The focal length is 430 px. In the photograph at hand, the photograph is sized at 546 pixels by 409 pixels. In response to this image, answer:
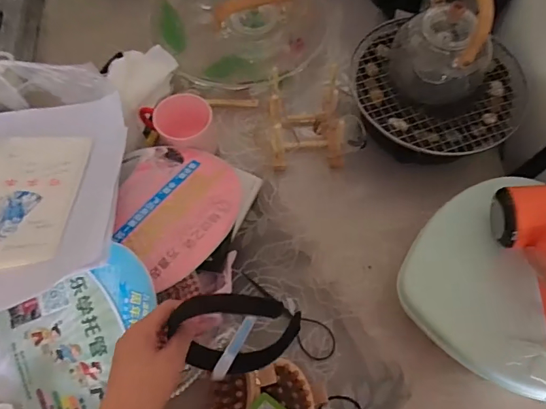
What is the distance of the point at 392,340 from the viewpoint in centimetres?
58.2

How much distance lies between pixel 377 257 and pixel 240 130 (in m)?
0.314

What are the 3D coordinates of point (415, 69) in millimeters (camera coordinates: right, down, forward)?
(210, -199, 623)

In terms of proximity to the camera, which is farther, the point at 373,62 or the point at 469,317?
the point at 373,62

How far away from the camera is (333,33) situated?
113.4cm

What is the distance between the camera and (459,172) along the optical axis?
674 millimetres

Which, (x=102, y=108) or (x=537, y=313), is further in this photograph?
(x=102, y=108)

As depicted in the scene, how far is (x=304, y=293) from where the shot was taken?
23.95 inches

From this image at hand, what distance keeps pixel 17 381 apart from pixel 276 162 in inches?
17.43

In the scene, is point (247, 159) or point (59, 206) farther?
point (247, 159)

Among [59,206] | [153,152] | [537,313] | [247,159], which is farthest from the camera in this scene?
[247,159]

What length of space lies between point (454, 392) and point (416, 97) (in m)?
0.419

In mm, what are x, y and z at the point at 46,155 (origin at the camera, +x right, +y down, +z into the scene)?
(-313, -67, 619)

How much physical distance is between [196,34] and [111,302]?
0.558 meters

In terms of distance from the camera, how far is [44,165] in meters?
0.608

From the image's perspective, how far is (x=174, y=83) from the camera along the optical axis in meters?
0.772

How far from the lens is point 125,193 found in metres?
0.575

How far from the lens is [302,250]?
641mm

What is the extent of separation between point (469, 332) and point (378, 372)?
129mm

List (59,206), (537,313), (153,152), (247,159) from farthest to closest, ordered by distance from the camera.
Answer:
(247,159)
(153,152)
(59,206)
(537,313)

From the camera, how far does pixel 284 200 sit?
67.9cm

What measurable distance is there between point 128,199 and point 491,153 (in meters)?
0.565

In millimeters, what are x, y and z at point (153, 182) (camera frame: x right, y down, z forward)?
(-160, -29, 592)
